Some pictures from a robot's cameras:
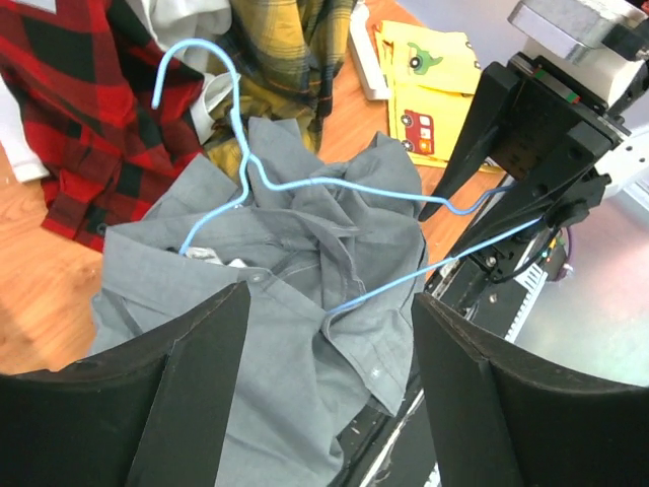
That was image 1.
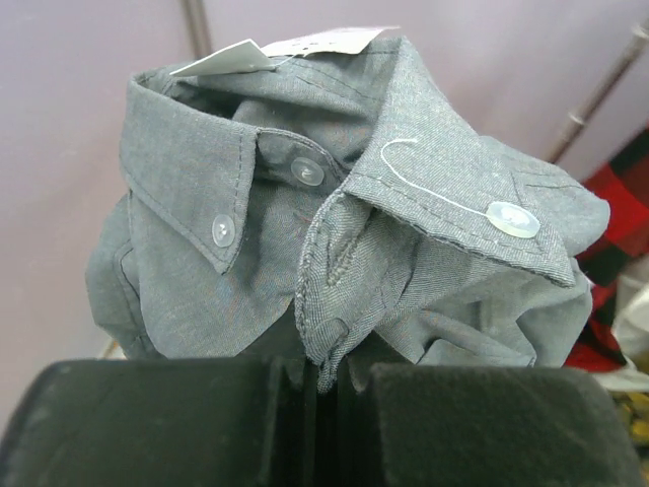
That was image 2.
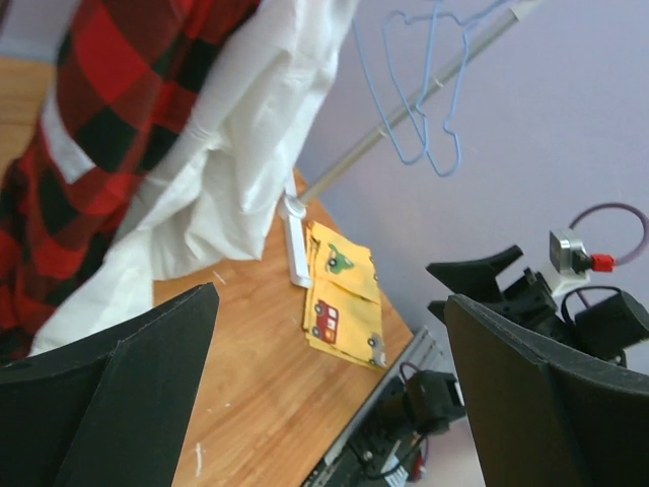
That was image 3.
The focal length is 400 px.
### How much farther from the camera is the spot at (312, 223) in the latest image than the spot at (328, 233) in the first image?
0.470 metres

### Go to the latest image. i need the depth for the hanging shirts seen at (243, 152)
0.376 metres

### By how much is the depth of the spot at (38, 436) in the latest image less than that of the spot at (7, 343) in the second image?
0.364 metres

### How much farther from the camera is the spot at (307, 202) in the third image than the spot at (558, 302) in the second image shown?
0.605 metres

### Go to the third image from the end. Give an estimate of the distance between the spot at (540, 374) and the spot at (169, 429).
0.073 metres

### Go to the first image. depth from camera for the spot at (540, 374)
0.073 metres

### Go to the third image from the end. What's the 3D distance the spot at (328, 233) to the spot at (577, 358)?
0.404 metres

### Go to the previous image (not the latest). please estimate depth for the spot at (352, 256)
0.092 metres

